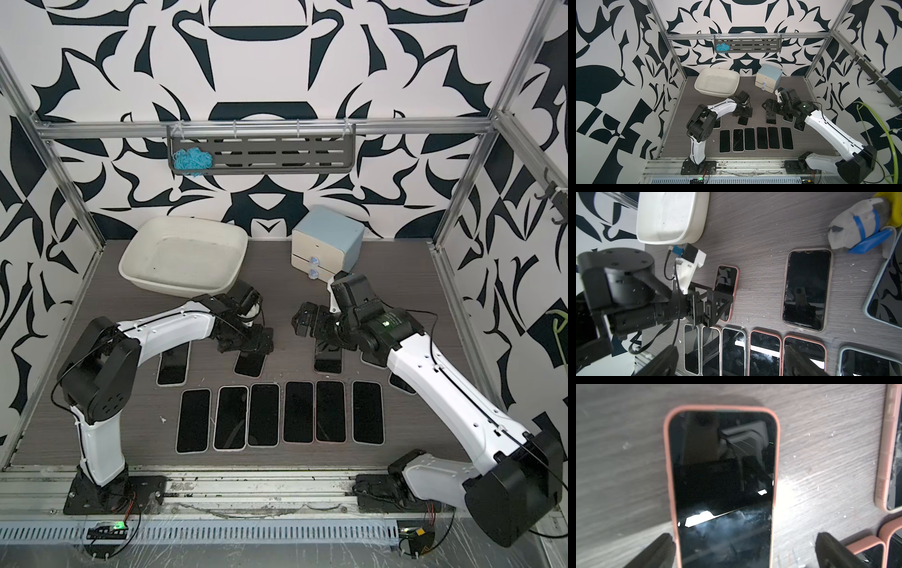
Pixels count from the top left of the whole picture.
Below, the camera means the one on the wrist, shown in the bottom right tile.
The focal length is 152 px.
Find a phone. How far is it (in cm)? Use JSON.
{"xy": [723, 490], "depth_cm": 10.4}
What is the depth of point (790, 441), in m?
0.117
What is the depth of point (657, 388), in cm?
8.6
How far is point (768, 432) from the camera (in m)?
0.105
